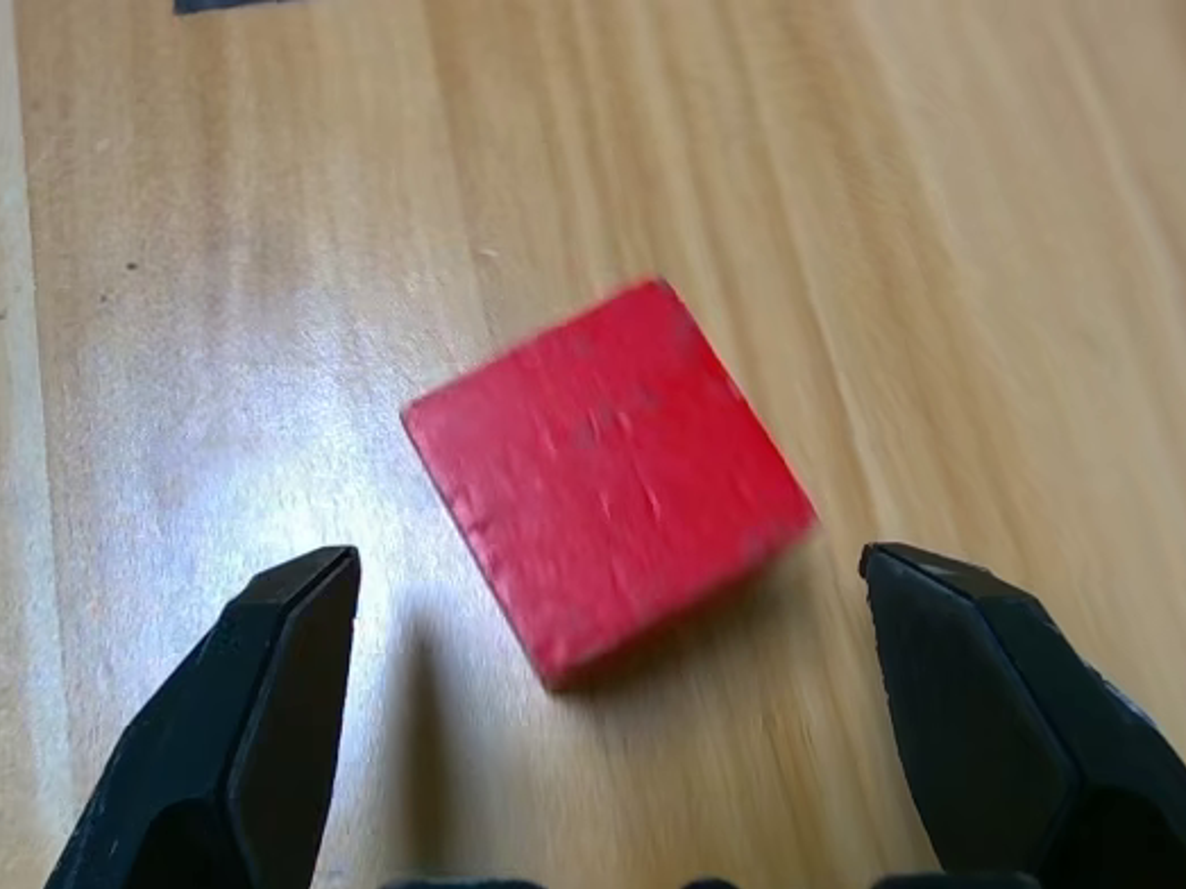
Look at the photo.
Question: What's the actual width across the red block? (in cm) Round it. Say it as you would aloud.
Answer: Four centimetres

